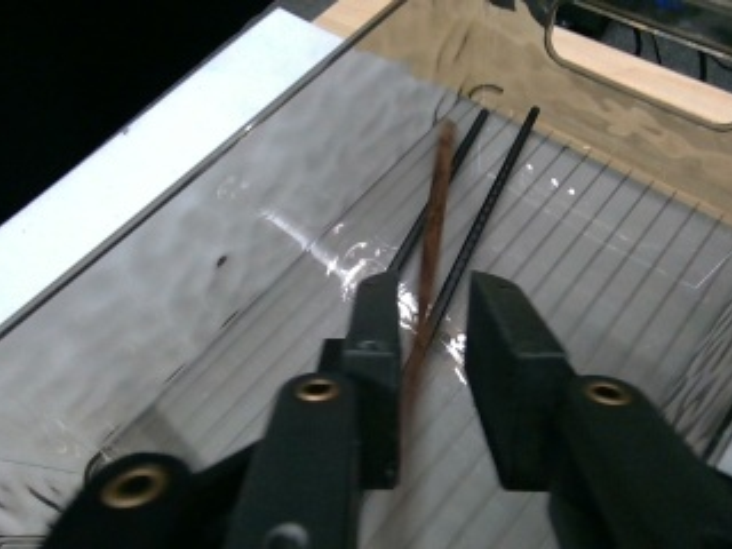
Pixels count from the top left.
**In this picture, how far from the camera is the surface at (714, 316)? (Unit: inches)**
It's roughly 7.1 inches from the lens.

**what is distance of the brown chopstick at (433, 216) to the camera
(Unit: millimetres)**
Roughly 219 millimetres.

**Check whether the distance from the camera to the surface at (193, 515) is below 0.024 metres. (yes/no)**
no

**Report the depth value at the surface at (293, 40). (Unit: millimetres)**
That's 295 millimetres.

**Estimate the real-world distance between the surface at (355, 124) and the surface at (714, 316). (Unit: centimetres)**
Close to 15.7 centimetres.

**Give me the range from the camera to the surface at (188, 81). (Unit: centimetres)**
The surface at (188, 81) sits about 29.5 centimetres away.

